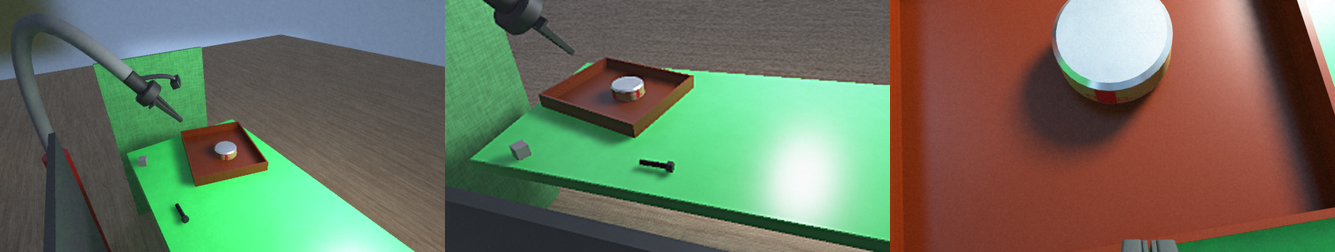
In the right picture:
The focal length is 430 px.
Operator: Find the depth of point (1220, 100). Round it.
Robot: 0.31 m
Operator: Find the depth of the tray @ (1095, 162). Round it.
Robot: 0.31 m
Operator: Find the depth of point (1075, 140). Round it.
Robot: 0.31 m
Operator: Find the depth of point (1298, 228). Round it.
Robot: 0.29 m
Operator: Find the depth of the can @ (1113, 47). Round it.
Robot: 0.29 m
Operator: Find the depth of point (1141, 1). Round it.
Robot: 0.30 m
